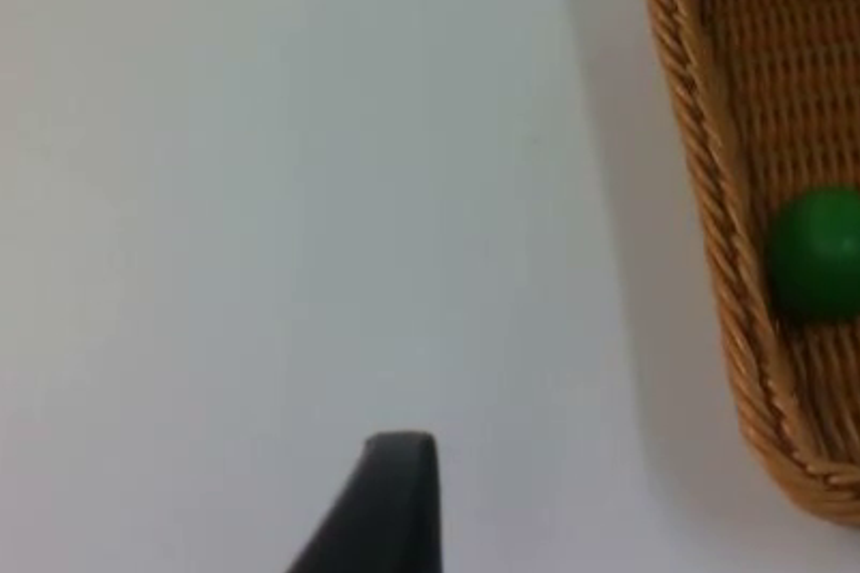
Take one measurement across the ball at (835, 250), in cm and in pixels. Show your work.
Real size ≈ 4.5 cm
Edge pixels: (835, 187), (835, 320)
Size in pixels = 320 - 187 = 133 px
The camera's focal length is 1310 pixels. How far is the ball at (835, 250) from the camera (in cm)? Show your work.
Distance from the camera = focal length * real size / size in pixels = 1310 * 4.5 / 133 = 44.3 cm
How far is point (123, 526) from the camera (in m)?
0.43
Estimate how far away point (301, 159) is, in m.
0.53
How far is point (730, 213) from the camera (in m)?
0.43
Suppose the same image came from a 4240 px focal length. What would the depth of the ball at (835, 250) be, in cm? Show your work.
Distance from the camera = focal length * real size / size in pixels = 4240 * 4.5 / 133 = 143.5 cm
